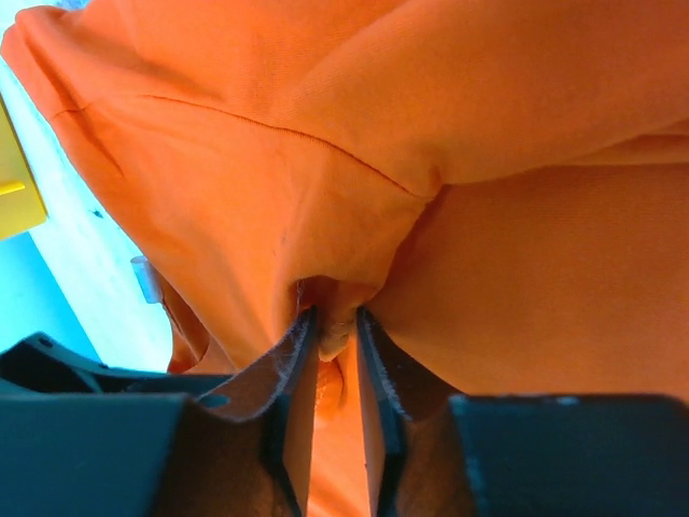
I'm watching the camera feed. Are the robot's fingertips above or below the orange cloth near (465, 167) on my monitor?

below

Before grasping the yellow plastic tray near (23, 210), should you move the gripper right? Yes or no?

no

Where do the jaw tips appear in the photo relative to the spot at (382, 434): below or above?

above

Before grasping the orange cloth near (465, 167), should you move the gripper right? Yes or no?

yes

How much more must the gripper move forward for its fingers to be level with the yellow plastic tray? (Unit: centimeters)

approx. 20.0cm

